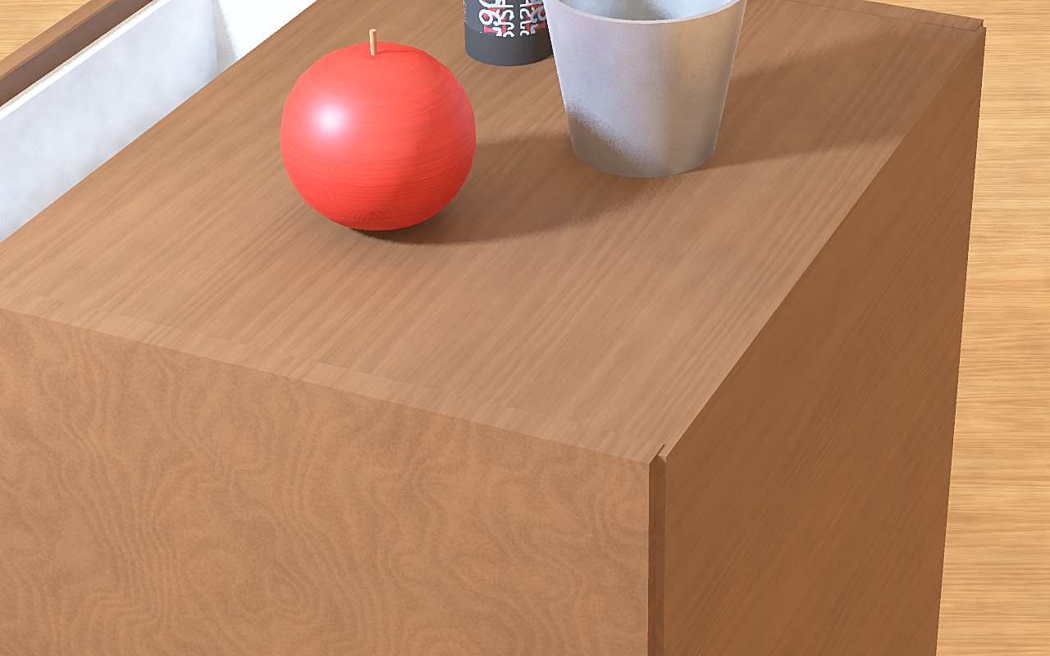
the spot at pixel (659, 404) camera range = 37 inches
the spot at pixel (944, 611) camera range = 63 inches
the spot at pixel (864, 136) camera range = 44 inches
the spot at pixel (927, 631) camera range = 54 inches
the spot at pixel (797, 244) camera range = 40 inches
